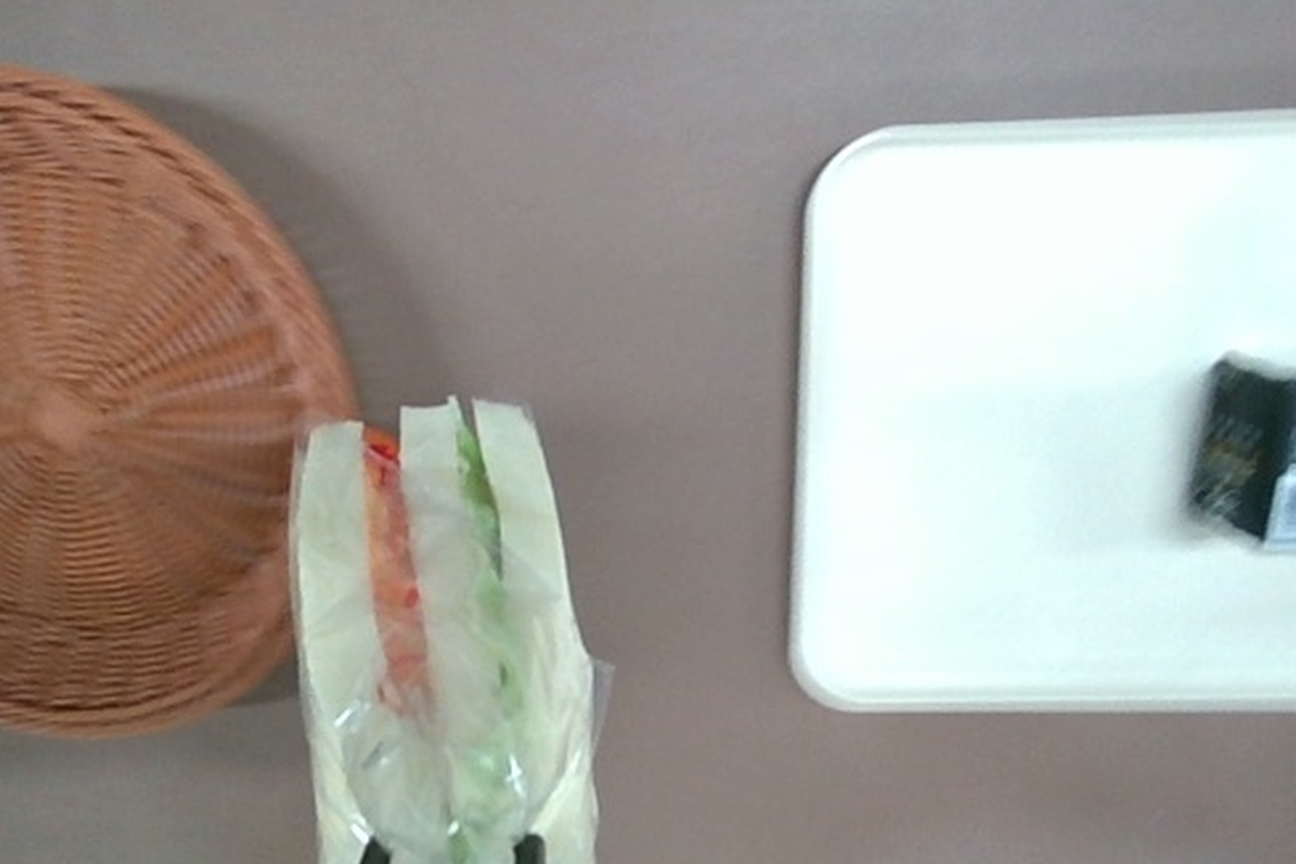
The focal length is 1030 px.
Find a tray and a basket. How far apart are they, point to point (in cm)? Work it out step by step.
Tray: at (1106, 409), depth ≈ 46.1 cm
Basket: at (19, 396), depth ≈ 47.9 cm
Difference in the image plane ≈ 49.9 cm
Depth difference = 47.9 − 46.1 = 1.8 cm
Distance = √(difference in the image plane² + depth difference²) = √(49.9² + 1.8²) = 49.9 cm
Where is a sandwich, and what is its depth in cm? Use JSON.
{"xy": [443, 687], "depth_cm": 15.6}
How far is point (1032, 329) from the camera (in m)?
0.45
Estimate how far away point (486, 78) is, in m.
0.43
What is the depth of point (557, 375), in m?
0.47
